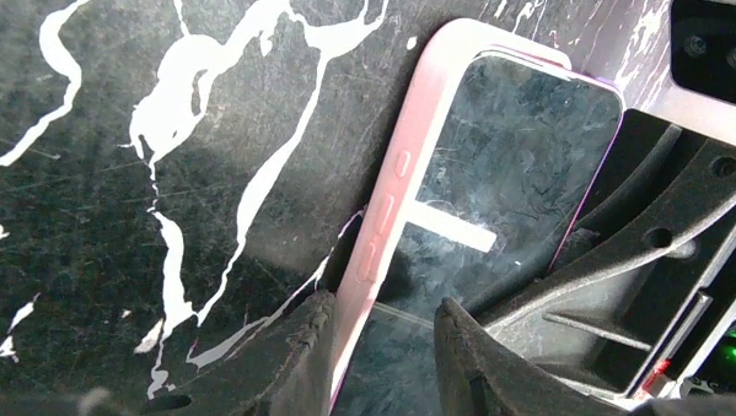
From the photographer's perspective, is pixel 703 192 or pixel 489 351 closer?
pixel 489 351

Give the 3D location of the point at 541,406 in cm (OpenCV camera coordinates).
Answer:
(2.3, 2.6, 6.8)

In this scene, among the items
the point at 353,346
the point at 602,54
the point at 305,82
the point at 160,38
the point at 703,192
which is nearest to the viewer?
the point at 160,38

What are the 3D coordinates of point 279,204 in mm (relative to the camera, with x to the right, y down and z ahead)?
(-19, -1, 114)

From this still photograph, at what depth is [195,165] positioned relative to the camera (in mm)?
92

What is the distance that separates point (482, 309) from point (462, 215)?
0.145ft

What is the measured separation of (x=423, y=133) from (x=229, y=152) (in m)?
0.048

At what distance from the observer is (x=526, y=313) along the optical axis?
172 millimetres

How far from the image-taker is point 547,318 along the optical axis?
0.178 metres

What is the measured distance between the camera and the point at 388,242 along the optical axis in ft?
0.446

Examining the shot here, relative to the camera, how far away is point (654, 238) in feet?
0.580

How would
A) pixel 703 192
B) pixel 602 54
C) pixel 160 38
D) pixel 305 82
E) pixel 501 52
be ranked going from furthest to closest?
pixel 602 54 → pixel 703 192 → pixel 501 52 → pixel 305 82 → pixel 160 38

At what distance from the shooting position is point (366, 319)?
145 millimetres

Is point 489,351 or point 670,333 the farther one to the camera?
point 670,333

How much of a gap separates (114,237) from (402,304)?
85 millimetres

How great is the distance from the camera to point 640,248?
0.175 meters

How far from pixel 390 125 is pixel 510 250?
0.207 ft

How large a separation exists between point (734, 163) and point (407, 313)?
0.124 meters

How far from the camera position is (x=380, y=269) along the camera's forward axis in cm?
13.9

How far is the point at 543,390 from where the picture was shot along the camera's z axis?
0.247 ft

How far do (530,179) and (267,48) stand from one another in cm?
9.1

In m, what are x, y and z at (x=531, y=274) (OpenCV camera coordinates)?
(0.056, 0.023, 0.179)

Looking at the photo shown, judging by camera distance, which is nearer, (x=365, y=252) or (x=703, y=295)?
(x=365, y=252)
